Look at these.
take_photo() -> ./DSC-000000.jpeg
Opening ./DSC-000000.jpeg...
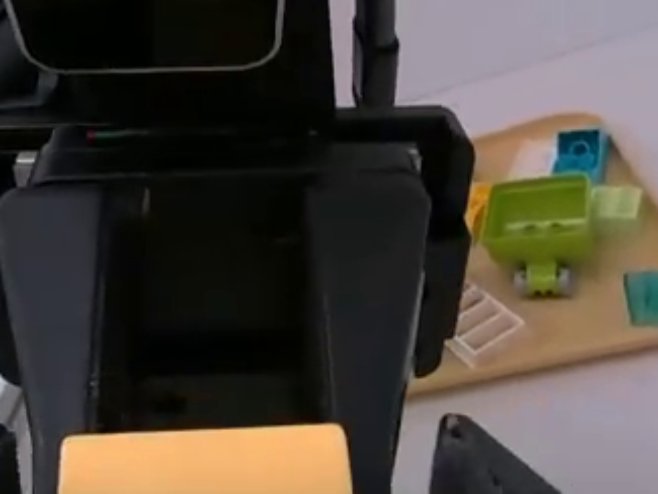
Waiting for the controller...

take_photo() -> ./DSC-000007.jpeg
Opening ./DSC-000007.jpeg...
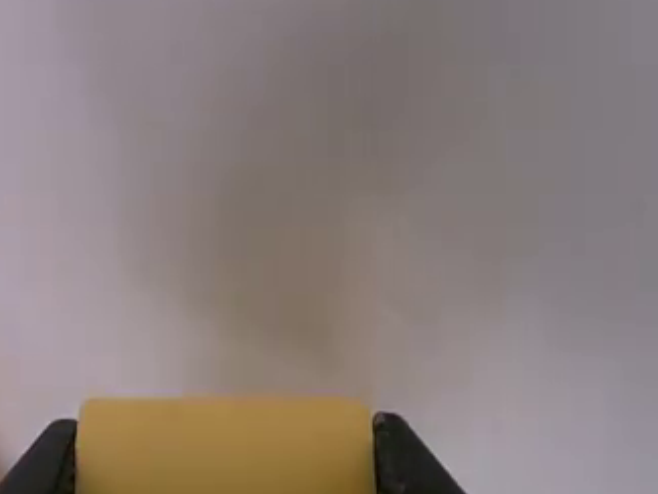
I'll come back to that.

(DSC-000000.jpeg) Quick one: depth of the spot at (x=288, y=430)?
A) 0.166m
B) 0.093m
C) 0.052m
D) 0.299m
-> B) 0.093m
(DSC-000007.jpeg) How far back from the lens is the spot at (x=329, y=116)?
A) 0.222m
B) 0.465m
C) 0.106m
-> C) 0.106m
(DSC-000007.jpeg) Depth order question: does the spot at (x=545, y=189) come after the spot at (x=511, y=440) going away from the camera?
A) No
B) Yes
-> A) No
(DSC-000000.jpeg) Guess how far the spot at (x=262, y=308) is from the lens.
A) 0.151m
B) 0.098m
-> A) 0.151m
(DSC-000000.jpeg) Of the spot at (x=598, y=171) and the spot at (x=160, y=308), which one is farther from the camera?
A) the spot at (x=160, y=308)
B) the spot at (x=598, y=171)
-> B) the spot at (x=598, y=171)
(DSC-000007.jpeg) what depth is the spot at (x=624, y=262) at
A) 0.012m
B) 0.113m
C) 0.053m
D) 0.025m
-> B) 0.113m
